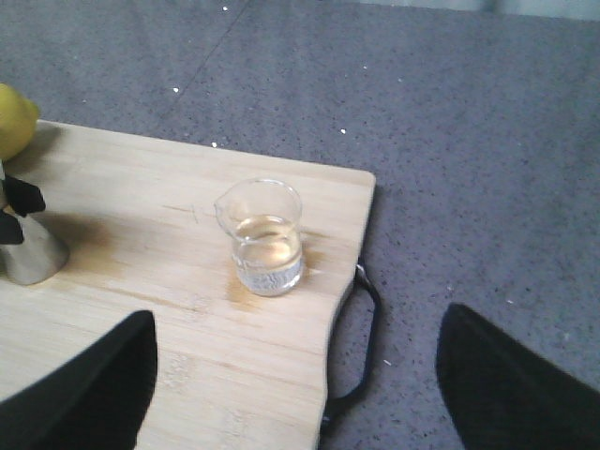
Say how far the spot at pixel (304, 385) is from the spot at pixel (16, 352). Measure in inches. Around 6.8 inches
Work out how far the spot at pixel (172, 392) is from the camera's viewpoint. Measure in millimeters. Around 254 millimeters
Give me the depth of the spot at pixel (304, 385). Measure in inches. Around 9.9 inches
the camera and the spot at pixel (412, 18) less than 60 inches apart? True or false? True
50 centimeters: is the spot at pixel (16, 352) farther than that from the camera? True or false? False
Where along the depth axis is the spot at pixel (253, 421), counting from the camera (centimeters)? Around 24.1 centimeters
